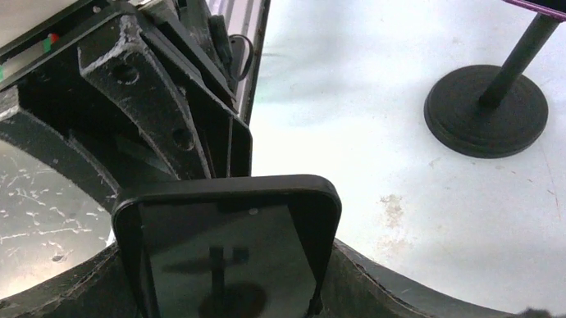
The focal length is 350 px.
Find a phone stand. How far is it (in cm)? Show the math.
Pixel: (486, 106)
Edges: (488, 66), (537, 139)
Size in the image = √((537 − 488)² + (139 − 66)²) = 88 px
Actual size ≈ 9.5 cm
Distance = focal length × actual size ÷ size in the image = 350 × 9.5 ÷ 88 = 37.8 cm
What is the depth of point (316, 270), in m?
0.124
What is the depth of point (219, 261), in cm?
11.7
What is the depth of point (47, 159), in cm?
13.8
